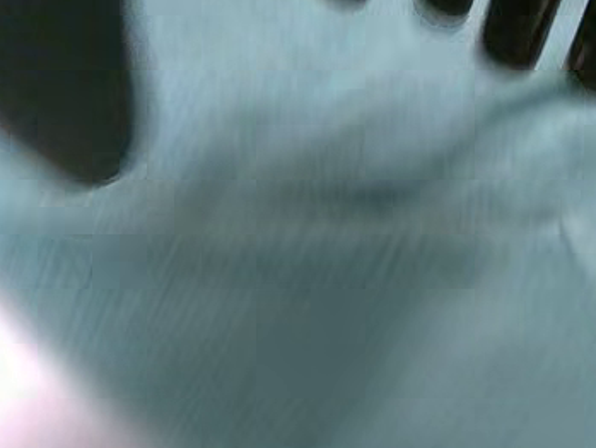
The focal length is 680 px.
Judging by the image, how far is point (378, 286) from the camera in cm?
26.4

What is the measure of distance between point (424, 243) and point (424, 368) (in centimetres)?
5.1

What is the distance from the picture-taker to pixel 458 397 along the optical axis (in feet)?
0.82

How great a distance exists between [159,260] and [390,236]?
0.09m

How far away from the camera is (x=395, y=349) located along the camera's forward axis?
255mm

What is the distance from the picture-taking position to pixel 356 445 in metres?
0.24

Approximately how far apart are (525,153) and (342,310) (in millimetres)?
120

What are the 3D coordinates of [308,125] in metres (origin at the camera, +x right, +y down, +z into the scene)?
(0.005, -0.044, 0.298)

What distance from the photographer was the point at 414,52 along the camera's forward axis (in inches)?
13.18

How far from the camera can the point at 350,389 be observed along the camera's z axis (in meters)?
0.24

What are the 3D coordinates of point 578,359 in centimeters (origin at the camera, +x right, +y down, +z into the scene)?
(11.2, 5.4, 26.7)

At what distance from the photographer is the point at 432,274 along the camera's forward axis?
0.27 m

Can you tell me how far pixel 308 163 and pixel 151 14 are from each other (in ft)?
0.35

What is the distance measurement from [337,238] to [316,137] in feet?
0.17

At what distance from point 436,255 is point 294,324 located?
0.218 ft

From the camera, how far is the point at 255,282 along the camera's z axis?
0.26 meters

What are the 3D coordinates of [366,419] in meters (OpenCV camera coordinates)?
(0.024, 0.067, 0.241)

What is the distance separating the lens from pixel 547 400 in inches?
10.08
